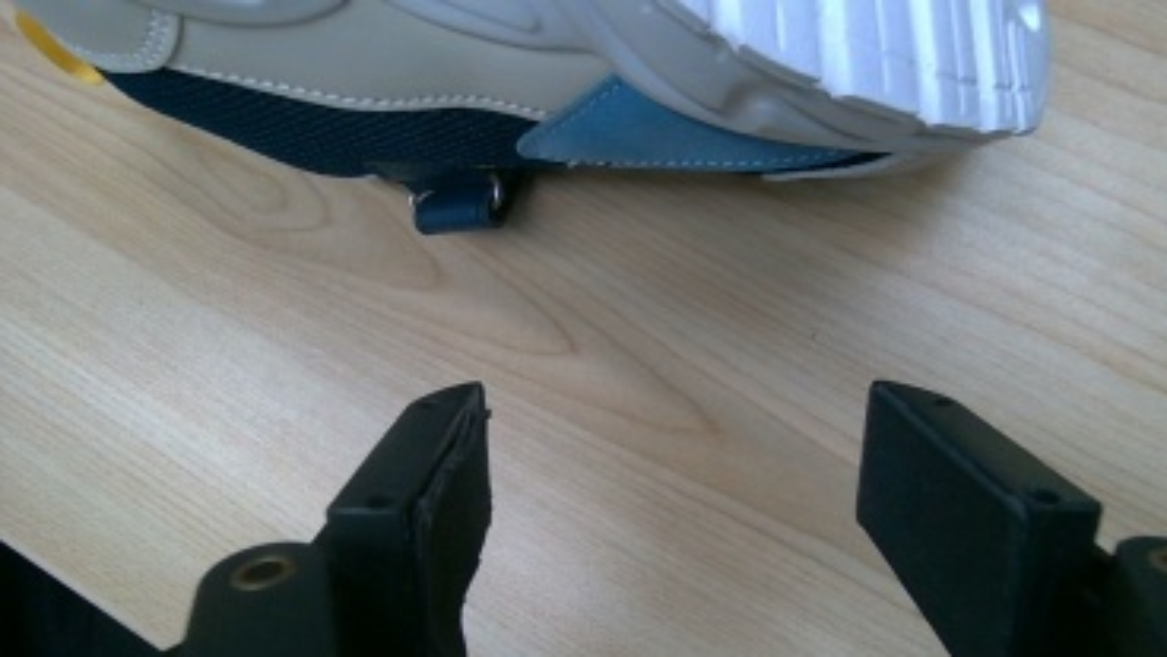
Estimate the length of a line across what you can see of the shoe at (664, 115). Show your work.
Physical size ≈ 16.6 cm
Endpoints: (169, 115), (1038, 115)
Size in the image = 1038 - 169 = 869 px
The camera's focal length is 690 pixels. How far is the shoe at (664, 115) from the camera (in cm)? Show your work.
Distance from the camera = focal length · physical size / size in the image = 690 · 16.6 / 869 = 13.2 cm
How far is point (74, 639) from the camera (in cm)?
18.2
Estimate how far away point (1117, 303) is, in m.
0.159
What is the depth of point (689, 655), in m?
0.161
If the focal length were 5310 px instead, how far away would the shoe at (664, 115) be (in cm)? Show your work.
Distance from the camera = focal length · physical size / size in the image = 5310 · 16.6 / 869 = 101.4 cm
